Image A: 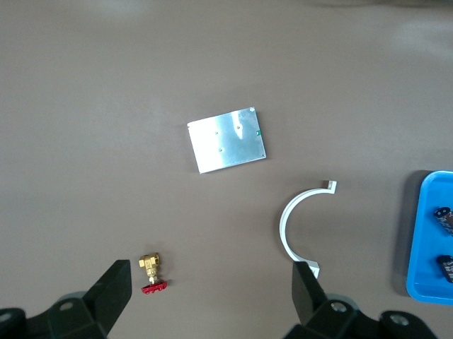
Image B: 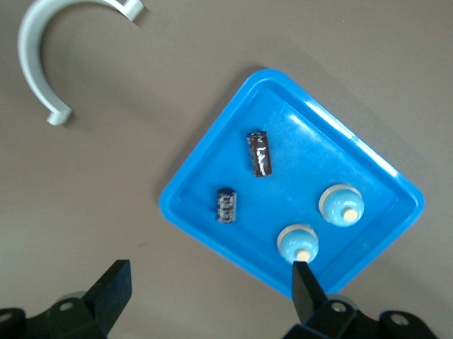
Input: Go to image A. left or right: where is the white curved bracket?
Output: right
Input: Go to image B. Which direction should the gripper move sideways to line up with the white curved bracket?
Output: left
